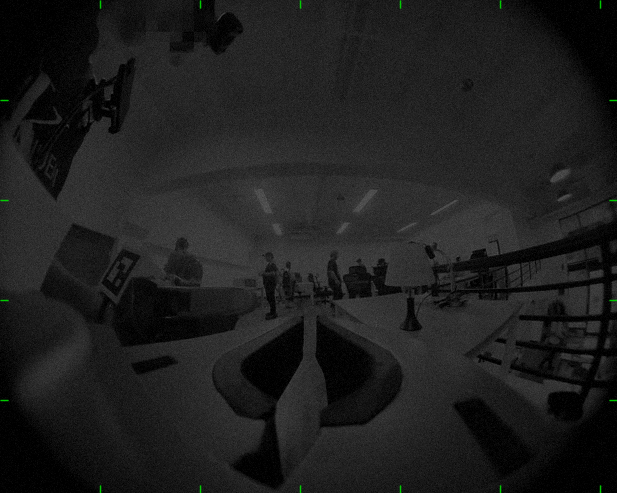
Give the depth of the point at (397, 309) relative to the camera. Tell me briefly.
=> Close to 849 millimeters.
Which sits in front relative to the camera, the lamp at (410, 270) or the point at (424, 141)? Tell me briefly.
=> Should be the lamp at (410, 270).
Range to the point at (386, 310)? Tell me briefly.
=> Around 871 millimeters.
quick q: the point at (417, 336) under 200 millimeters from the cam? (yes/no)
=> no
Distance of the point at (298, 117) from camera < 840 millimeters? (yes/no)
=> no
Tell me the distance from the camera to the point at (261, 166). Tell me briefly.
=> 1407 millimeters or so.
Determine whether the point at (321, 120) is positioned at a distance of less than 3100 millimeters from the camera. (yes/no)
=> yes
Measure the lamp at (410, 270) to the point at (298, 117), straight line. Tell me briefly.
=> Straight line: 2114 millimeters.
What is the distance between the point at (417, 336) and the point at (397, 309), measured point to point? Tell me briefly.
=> Roughly 475 millimeters in a straight line.
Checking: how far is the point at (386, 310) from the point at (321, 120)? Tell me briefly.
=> Approximately 2188 millimeters.
